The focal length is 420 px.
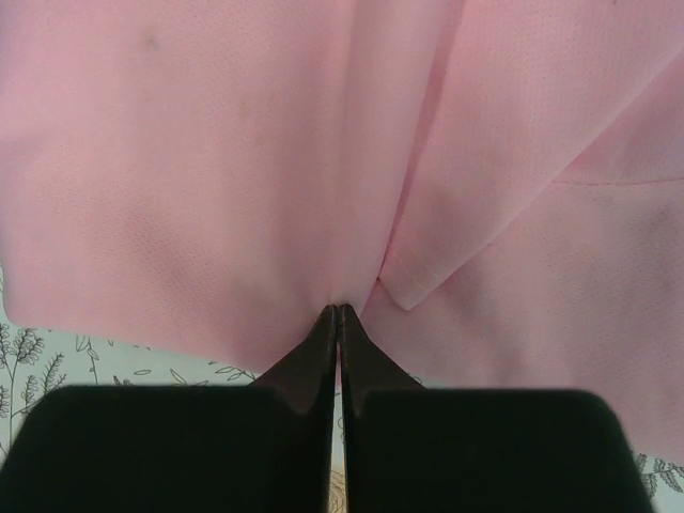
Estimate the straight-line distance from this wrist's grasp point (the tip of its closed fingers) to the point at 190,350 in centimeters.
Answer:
5.8

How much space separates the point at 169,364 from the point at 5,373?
88 millimetres

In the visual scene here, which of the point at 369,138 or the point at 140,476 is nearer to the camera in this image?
the point at 140,476

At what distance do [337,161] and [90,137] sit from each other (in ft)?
0.285

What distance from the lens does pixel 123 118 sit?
0.141 metres

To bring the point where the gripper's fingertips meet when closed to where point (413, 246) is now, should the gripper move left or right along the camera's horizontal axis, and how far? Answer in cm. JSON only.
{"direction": "right", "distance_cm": 2.5}

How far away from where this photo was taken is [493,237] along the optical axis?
13.4 cm

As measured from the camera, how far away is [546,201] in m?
0.134

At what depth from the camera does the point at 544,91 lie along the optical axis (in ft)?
0.380

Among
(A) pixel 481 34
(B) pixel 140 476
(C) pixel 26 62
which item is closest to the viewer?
(B) pixel 140 476

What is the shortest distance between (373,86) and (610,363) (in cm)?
11.7

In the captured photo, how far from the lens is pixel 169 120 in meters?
0.139

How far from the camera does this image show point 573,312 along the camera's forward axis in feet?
0.451

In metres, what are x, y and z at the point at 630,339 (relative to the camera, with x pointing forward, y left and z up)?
(0.135, -0.094, -0.025)

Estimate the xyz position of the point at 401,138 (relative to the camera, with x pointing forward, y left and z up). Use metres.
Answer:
(0.124, -0.017, 0.036)

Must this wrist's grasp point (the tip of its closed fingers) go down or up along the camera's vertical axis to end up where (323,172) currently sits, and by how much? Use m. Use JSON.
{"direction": "up", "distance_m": 0.048}

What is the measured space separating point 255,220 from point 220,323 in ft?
0.132

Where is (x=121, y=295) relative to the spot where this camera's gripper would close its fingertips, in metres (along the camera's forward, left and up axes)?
(0.004, 0.080, 0.007)

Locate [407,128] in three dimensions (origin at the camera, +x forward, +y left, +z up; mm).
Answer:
(124, -19, 39)

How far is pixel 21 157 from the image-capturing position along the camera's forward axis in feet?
0.476

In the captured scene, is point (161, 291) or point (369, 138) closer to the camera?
point (369, 138)

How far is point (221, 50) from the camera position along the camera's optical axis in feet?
0.422

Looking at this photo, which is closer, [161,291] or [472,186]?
[472,186]

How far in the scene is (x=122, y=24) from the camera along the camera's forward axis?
0.430 feet

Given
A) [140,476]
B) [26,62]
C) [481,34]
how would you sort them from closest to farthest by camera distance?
[140,476] < [481,34] < [26,62]

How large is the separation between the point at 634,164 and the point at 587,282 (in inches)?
1.52
